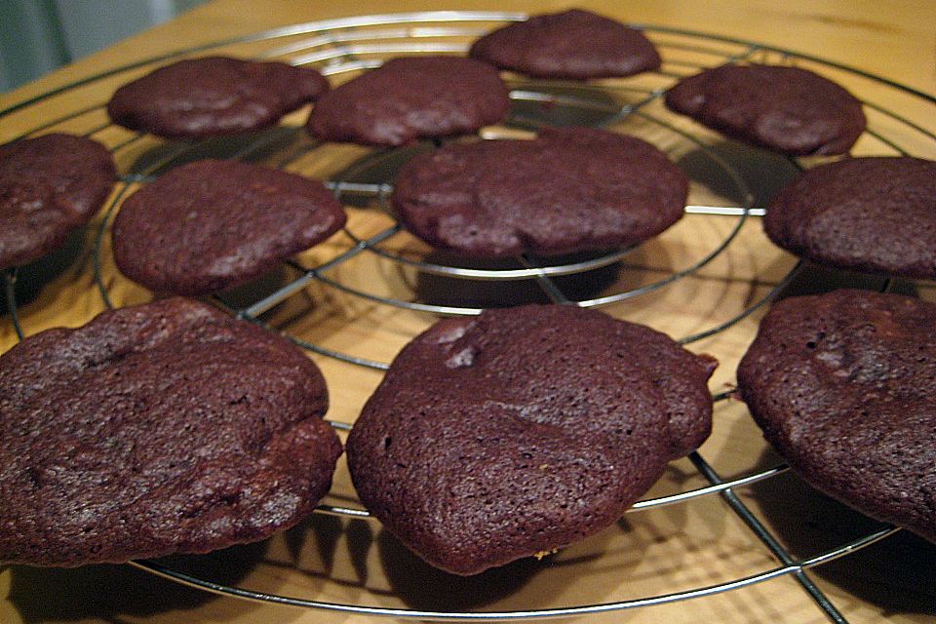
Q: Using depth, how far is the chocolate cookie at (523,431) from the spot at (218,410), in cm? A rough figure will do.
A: Around 6 centimeters
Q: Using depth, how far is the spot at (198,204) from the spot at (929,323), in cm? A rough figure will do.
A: Around 18 centimeters
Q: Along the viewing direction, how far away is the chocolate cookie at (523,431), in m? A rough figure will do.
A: Around 0.25 meters
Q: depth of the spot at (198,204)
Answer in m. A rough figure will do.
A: Around 0.33 meters
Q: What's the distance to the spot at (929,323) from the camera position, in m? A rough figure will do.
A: Around 0.27 meters
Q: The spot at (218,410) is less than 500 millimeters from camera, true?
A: Yes
